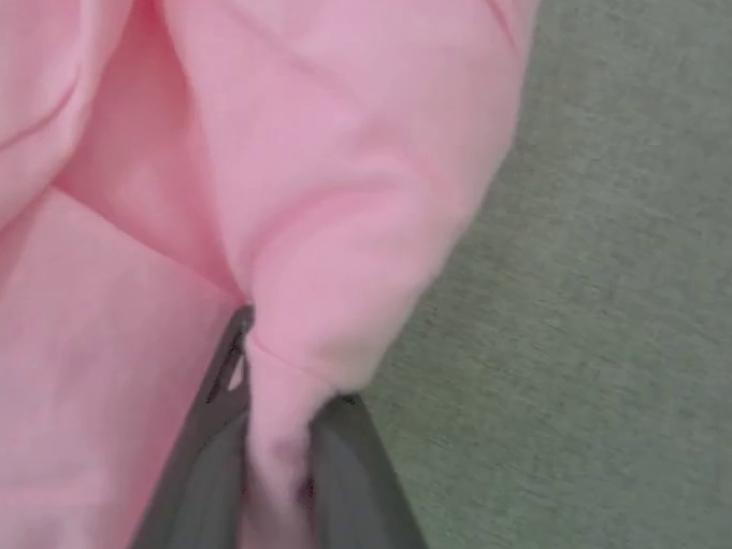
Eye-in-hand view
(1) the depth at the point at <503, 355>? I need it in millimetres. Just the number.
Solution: 136
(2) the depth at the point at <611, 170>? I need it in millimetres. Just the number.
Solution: 144
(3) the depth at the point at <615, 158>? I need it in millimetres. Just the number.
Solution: 144
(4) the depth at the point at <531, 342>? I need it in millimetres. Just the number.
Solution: 137
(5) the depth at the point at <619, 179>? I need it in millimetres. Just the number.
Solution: 144
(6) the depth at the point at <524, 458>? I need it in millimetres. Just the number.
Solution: 134
